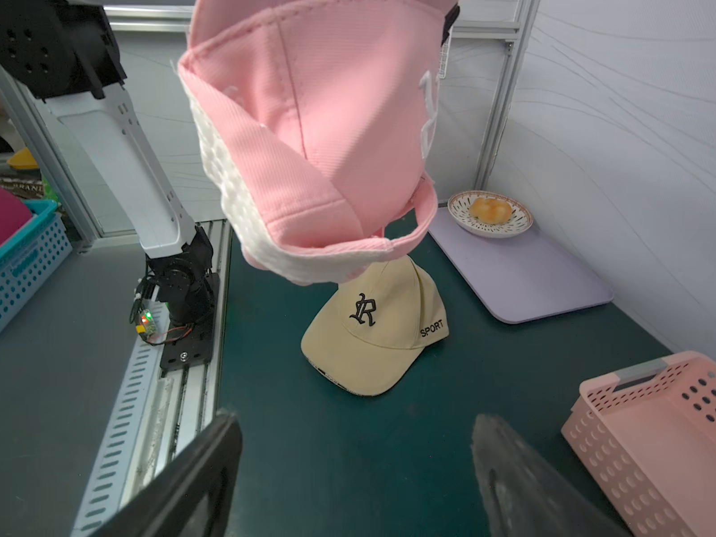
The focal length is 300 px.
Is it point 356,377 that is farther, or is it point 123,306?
point 123,306

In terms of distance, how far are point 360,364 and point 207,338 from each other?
0.254 metres

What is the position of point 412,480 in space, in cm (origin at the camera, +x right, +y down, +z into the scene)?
(6.5, 23.8, 37.1)

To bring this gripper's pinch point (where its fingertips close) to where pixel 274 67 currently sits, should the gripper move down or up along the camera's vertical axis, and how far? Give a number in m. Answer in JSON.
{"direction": "up", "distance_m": 0.129}

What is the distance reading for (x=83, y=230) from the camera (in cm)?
68.5

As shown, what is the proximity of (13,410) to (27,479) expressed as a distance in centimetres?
11.5

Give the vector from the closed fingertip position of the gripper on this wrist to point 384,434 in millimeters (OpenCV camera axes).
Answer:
(37, 158, 312)

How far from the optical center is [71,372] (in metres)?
0.448

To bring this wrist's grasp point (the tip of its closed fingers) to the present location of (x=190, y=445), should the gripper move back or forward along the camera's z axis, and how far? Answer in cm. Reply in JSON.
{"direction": "back", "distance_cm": 2.0}

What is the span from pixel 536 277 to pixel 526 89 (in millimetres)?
411

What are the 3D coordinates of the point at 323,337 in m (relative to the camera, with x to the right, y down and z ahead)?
(-0.058, 0.106, 0.503)

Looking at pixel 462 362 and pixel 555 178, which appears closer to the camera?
pixel 462 362

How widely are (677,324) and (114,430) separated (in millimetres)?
891

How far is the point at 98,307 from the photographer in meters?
0.550

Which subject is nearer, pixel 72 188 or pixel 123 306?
pixel 123 306

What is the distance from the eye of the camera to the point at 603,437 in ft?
1.211

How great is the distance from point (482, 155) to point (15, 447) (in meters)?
1.017

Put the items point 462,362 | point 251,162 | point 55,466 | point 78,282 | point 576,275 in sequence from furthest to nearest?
1. point 576,275
2. point 78,282
3. point 462,362
4. point 55,466
5. point 251,162

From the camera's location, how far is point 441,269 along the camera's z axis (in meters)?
0.686

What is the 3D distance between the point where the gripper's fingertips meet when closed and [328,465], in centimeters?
33.3

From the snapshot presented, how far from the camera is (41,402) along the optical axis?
1.341 feet

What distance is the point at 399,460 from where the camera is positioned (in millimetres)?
386

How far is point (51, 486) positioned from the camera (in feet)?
1.107

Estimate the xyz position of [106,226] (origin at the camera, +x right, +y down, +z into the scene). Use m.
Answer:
(-0.612, -0.096, 0.711)

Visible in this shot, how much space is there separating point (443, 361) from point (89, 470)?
0.490 m

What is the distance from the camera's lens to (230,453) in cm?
9.1

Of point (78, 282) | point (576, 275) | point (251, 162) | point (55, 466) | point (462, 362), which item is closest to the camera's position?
point (251, 162)
